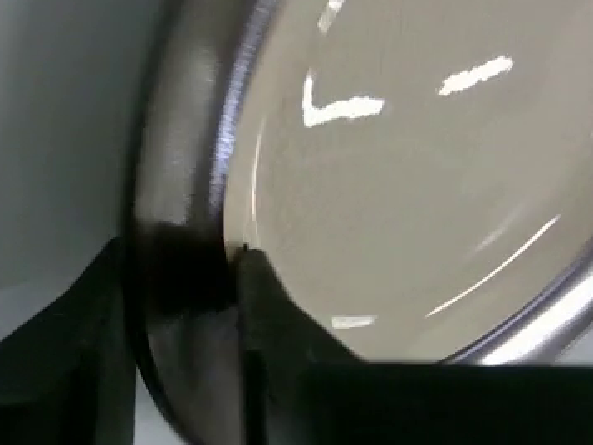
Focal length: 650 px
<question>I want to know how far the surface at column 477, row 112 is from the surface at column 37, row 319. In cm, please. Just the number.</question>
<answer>11.6</answer>
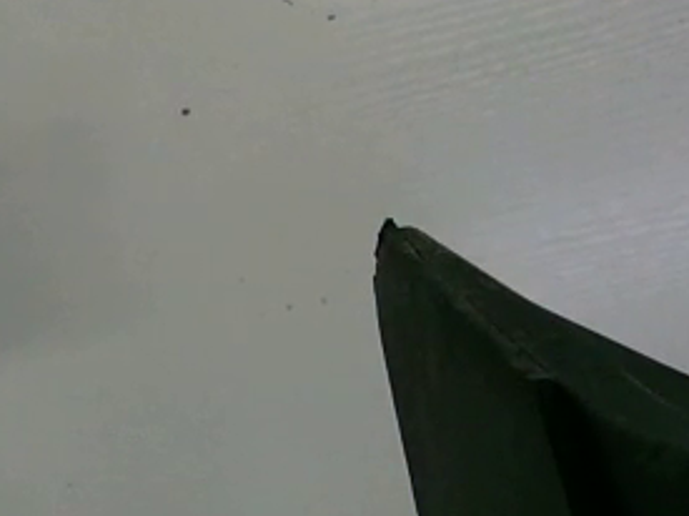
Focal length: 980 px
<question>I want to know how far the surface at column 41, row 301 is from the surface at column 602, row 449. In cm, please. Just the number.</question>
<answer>29.1</answer>
